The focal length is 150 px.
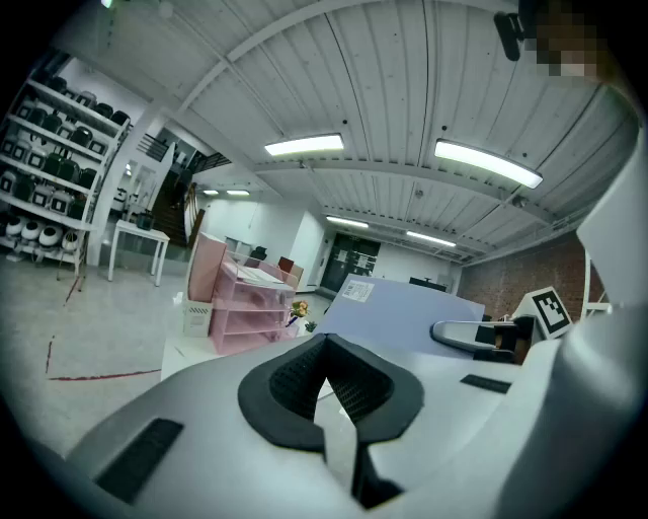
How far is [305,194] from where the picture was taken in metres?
3.976

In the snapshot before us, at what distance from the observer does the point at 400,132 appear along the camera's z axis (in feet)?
4.657

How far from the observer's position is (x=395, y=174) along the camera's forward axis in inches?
77.46

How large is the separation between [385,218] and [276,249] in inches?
118.37

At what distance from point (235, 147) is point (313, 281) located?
166.96 inches

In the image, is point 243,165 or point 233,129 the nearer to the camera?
point 233,129

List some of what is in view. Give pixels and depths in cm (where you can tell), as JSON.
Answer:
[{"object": "notebook", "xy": [406, 309]}, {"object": "organizer", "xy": [244, 298], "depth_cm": 41.4}]

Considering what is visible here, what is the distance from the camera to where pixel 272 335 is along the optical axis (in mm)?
560

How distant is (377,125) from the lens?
144.7cm

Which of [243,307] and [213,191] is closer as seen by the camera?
[243,307]

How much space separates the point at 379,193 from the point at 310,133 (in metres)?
1.771

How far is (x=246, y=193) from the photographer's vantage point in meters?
4.273

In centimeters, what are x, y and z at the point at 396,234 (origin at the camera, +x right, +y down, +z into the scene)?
(209.1, -70.9, 419.4)

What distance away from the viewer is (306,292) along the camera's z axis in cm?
498.9

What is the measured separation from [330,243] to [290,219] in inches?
66.11

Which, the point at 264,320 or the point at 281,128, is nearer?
the point at 264,320

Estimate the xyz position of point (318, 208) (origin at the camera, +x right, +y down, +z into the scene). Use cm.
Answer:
(-18.6, -149.7, 438.0)

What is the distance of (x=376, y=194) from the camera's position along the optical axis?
300.1cm
